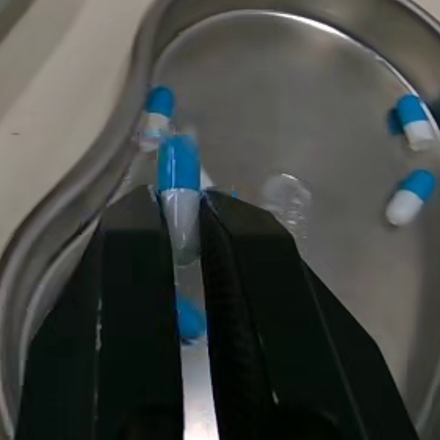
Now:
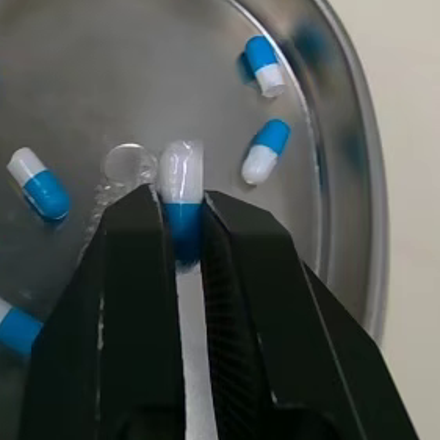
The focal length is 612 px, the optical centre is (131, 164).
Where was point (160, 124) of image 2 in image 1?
[311, 162]
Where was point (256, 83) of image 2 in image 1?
[403, 136]
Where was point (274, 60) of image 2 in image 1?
[424, 117]
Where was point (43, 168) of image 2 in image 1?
[210, 184]
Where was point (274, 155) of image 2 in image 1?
[420, 202]
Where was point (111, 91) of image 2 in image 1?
[270, 129]
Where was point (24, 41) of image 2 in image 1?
[200, 78]
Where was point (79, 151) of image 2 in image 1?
[238, 175]
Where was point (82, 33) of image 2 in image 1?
[249, 77]
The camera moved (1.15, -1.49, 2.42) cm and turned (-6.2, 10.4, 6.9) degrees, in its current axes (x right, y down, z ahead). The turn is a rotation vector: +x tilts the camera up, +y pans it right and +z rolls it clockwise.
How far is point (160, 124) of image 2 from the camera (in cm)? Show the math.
Match in image 1: (311, 162)
Lens distortion: small
Corrected for the turn = (311, 162) rotated by (6.2, -10.4, -6.9) degrees = (191, 82)
Parallax in y = 82 - 124 = -42 px
Pixels from centre = 82 - 164 = -82 px
Depth = (focal length * move down - pixels from centre * move ahead) / parallax = (612 * (-1.49) - (-82) * 2.42) / (-42) = (-911.88 - (-198.44)) / (-42) = -713.44 / (-42) = 17.0 cm
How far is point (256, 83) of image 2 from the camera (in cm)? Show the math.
Match in image 1: (403, 136)
Lens distortion: small
Corrected for the turn = (403, 136) rotated by (6.2, -10.4, -6.9) degrees = (273, 48)
Parallax in y = 48 - 83 = -35 px
Pixels from centre = 48 - 164 = -116 px
Depth = (focal length * move down - pixels from centre * move ahead) / parallax = (612 * (-1.49) - (-116) * 2.42) / (-35) = (-911.88 - (-280.72)) / (-35) = -631.16 / (-35) = 18.0 cm
